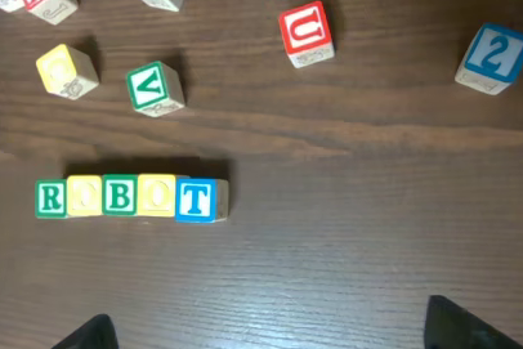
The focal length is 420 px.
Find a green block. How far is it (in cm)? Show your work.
Pixel: (120, 184)
Opposite edges: (120, 175), (120, 215)
Size in pixels = 215 - 175 = 40 px
Actual size: about 2.9 cm
Depth = focal length * actual size / size in pixels = 420 * 2.9 / 40 = 30.4 cm
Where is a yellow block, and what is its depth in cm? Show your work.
Pixel: (83, 183)
Opposite edges: (85, 175), (85, 215)
Size in pixels = 215 - 175 = 40 px
Actual size: about 3.0 cm
Depth = focal length * actual size / size in pixels = 420 * 3.0 / 40 = 31.5 cm
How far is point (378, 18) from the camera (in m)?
0.29
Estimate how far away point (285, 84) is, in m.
0.31
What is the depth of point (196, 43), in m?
0.33
